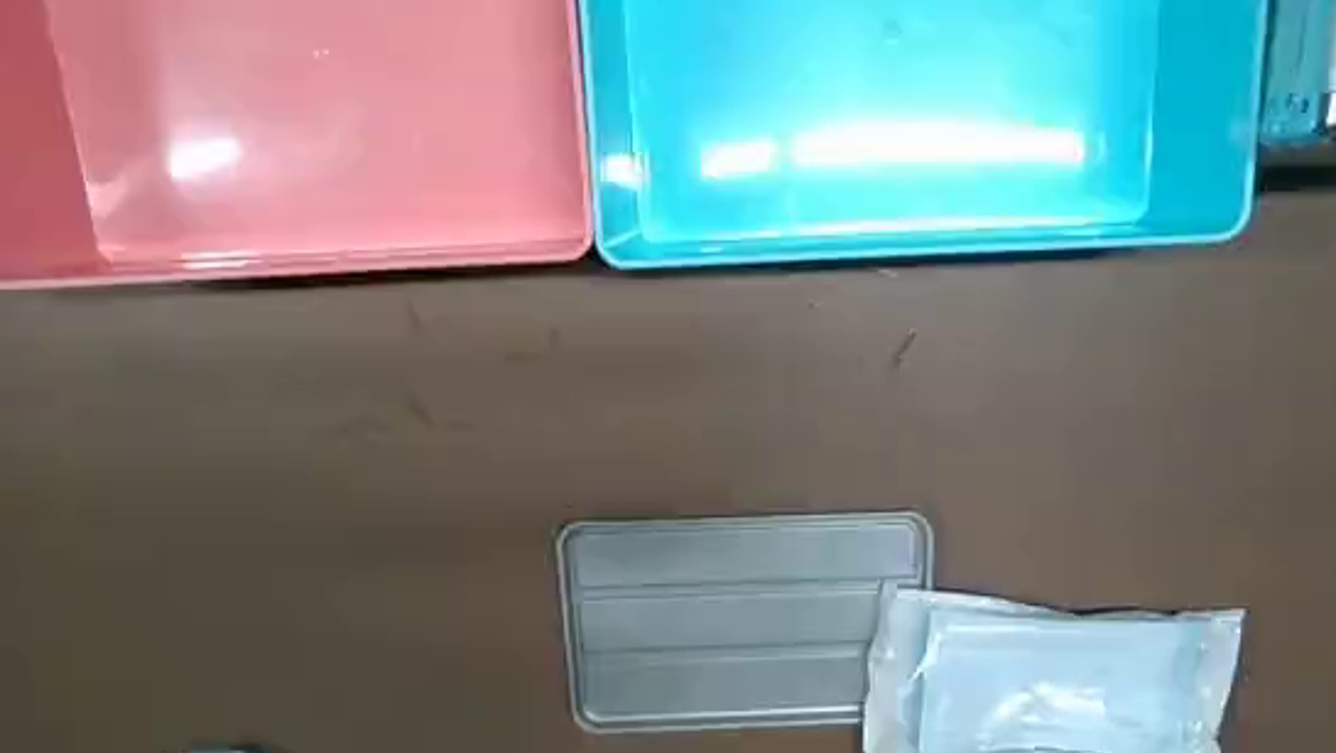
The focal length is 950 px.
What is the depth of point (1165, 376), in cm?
58.2
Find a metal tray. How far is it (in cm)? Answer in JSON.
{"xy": [704, 621], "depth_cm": 62.0}
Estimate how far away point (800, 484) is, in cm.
59.8
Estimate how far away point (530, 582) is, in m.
0.614
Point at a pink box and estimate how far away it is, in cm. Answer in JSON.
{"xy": [214, 87], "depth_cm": 53.7}
